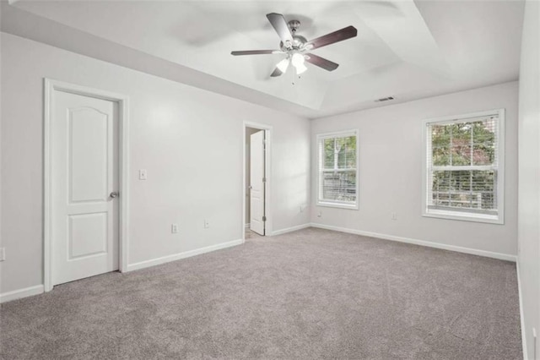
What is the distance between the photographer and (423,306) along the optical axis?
2.49 meters

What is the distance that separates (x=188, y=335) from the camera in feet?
6.68

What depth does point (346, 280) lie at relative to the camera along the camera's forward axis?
311 cm

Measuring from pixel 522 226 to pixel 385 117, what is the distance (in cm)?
310

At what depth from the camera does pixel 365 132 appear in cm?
535

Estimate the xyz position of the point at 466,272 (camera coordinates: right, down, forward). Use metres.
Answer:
(2.40, 1.13, 3.35)

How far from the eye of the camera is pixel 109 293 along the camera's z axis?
2740mm

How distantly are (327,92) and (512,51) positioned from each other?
8.84 feet

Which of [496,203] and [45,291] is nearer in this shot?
[45,291]

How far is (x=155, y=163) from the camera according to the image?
361 cm

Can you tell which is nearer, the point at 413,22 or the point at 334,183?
the point at 413,22

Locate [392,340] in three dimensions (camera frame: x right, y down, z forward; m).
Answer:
(0.89, 1.17, 1.98)

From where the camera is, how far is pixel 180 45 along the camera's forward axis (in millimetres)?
3125

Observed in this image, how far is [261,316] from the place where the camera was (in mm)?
2312

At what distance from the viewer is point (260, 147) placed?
5434mm

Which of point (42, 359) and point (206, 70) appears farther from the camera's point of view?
point (206, 70)

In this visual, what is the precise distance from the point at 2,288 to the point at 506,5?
16.6 feet

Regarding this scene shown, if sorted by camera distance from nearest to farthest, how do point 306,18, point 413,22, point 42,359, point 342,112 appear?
point 42,359
point 413,22
point 306,18
point 342,112

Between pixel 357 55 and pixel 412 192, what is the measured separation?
8.12 feet

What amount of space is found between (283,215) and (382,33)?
3.68 m

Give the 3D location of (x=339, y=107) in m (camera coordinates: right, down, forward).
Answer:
(1.32, -1.37, 5.20)

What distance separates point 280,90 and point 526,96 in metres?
3.13

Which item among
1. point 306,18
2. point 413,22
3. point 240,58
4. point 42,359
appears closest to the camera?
point 42,359
